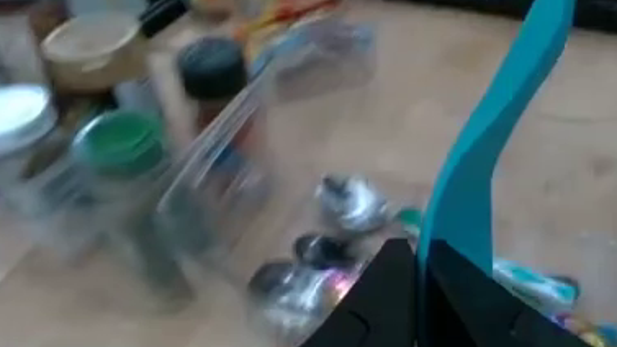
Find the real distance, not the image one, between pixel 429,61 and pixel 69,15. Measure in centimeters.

31.0 cm

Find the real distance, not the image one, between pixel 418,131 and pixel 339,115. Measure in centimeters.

7.0 cm

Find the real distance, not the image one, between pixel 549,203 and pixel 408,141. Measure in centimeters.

11.9 cm

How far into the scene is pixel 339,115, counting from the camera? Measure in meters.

Looks like 0.456 m.

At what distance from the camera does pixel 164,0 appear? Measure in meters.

Roughly 0.609 m from the viewpoint.

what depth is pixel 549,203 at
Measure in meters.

The camera is 0.361 m from pixel 549,203.

